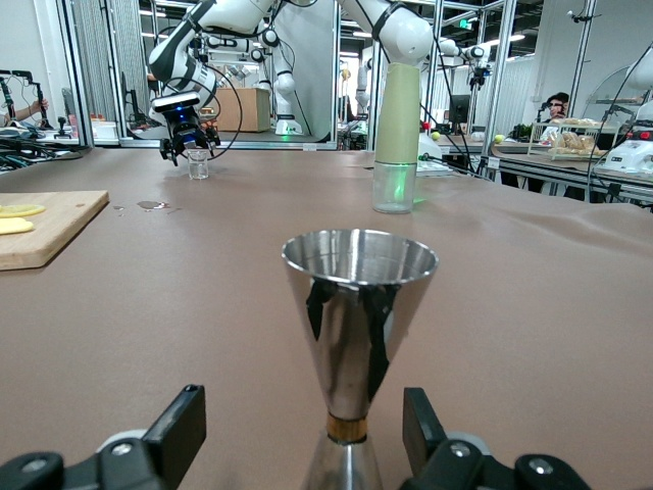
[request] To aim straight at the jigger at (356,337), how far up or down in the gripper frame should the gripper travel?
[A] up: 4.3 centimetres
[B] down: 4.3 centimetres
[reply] [A] up: 4.3 centimetres
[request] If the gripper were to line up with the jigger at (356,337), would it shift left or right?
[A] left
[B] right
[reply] [B] right
